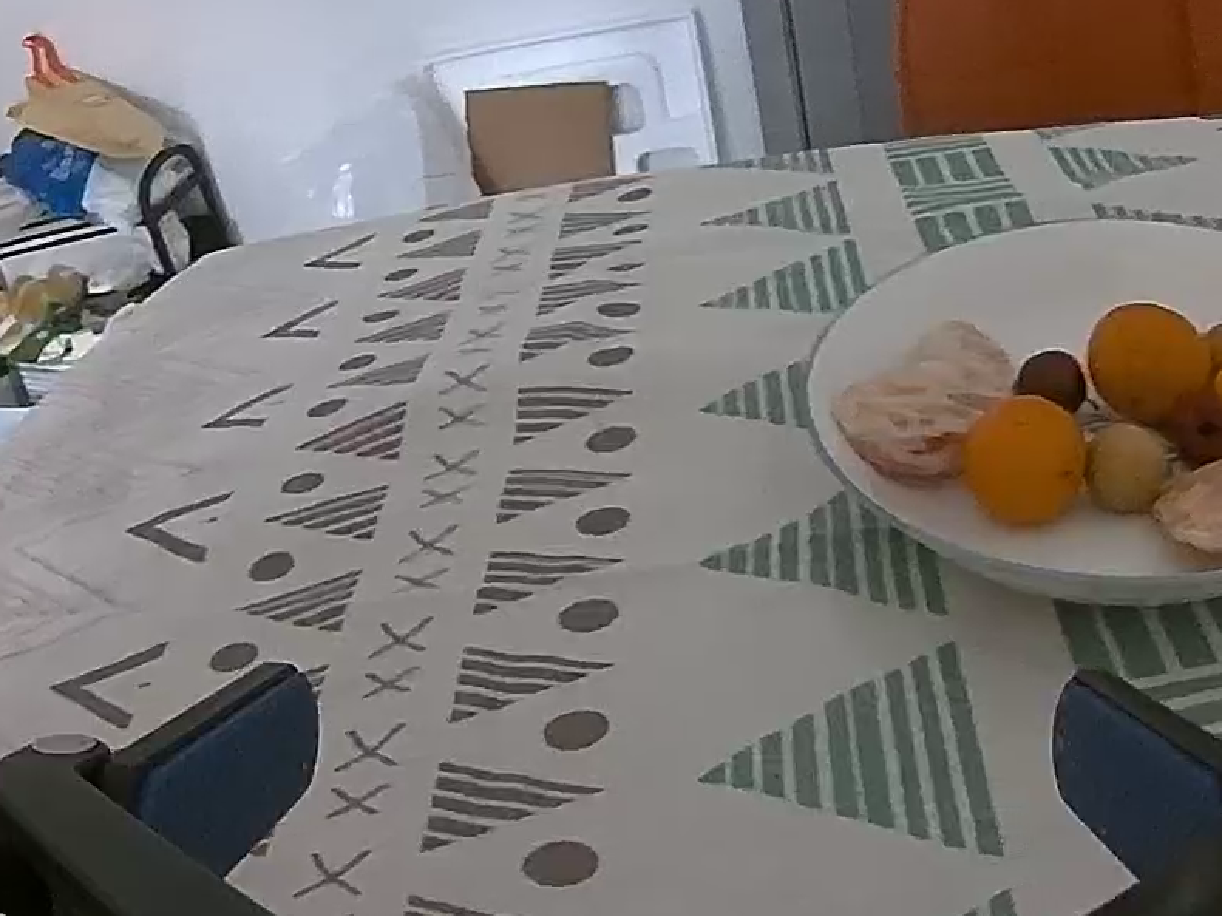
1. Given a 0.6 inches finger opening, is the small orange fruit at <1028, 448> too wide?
yes
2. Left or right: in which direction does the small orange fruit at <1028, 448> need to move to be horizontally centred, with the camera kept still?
left
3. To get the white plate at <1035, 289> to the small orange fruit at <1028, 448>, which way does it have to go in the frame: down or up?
down
